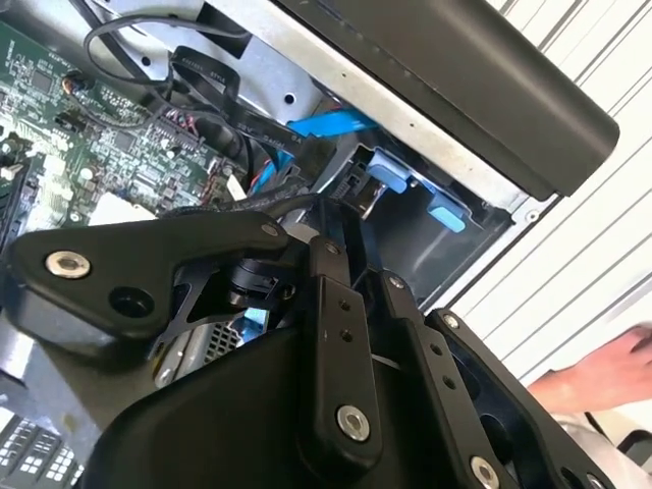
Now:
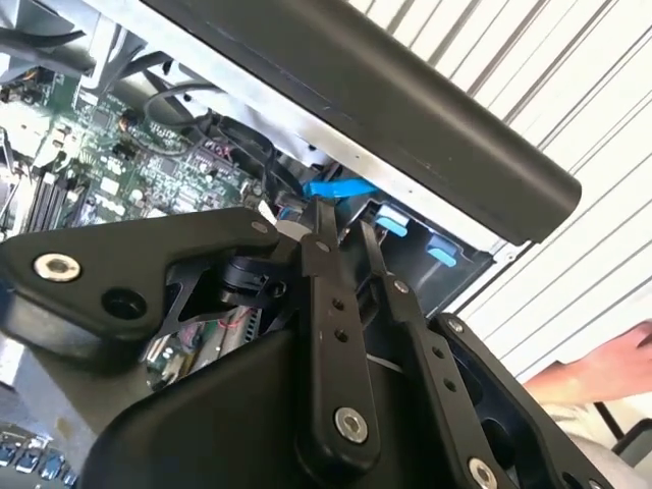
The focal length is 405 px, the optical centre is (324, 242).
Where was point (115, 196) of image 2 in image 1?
[61, 177]
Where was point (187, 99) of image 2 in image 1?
[146, 62]
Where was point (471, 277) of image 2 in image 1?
[481, 247]
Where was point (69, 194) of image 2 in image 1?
[3, 171]
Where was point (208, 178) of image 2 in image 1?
[170, 155]
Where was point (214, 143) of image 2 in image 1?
[176, 112]
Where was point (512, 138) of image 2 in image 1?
[539, 59]
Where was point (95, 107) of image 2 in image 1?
[34, 67]
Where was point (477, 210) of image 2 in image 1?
[495, 153]
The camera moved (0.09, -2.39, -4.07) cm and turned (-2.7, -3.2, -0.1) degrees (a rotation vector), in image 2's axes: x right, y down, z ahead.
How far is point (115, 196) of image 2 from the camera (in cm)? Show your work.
In image 1: (61, 177)
Lens distortion: small
With the camera's turn undone = (61, 177) rotated by (2.7, 3.2, 0.1) degrees = (90, 159)
Shift in y = 159 - 196 = -37 px
Pixels from centre = 159 - 242 = -83 px
Depth = (focal length * move down - pixels from centre * move ahead) / shift = (405 * (-2.39) - (-83) * (-4.07)) / (-37) = (-967.95 - 337.81) / (-37) = -1305.76 / (-37) = 35.3 cm
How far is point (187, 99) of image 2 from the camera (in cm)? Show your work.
In image 1: (146, 62)
Lens distortion: small
With the camera's turn undone = (146, 62) rotated by (2.7, 3.2, 0.1) degrees = (169, 43)
Shift in y = 43 - 99 = -56 px
Pixels from centre = 43 - 242 = -199 px
Depth = (focal length * move down - pixels from centre * move ahead) / shift = (405 * (-2.39) - (-199) * (-4.07)) / (-56) = (-967.95 - 809.93) / (-56) = -1777.88 / (-56) = 31.7 cm
